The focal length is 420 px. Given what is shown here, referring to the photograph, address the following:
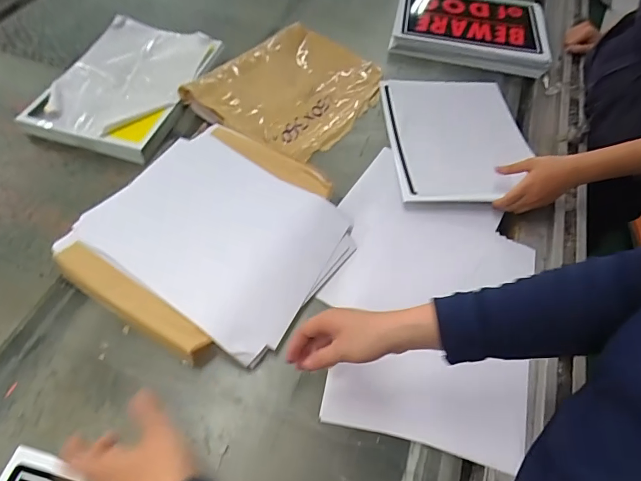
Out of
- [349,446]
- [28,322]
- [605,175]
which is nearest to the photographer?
[349,446]

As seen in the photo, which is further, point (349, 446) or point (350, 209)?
point (350, 209)

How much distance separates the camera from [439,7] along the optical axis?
110.3cm

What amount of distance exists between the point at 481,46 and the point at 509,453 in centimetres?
88.1

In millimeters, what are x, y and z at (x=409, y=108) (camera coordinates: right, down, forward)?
(214, -315, 1015)

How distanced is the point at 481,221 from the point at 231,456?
53.3 cm

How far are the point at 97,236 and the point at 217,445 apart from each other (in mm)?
340

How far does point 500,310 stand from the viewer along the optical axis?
448mm

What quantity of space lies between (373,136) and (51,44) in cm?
75.1

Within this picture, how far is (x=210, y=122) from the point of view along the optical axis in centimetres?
81.7

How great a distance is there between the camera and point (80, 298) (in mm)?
608

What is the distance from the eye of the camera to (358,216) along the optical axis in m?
0.722

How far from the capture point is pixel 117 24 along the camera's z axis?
0.940m

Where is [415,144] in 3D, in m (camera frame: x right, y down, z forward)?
(0.259, -0.261, 1.151)

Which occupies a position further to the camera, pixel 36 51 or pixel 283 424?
pixel 36 51

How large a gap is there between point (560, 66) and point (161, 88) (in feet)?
2.984

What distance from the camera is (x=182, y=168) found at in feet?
2.315

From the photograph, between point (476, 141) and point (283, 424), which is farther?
point (476, 141)

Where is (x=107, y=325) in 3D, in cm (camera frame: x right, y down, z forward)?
(-29.6, 11.8, 58.9)

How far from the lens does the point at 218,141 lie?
29.43 inches

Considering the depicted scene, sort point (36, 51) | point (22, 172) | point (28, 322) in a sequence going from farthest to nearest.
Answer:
point (36, 51), point (22, 172), point (28, 322)

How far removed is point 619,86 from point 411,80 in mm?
391

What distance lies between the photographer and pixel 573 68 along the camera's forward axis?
100.1 centimetres
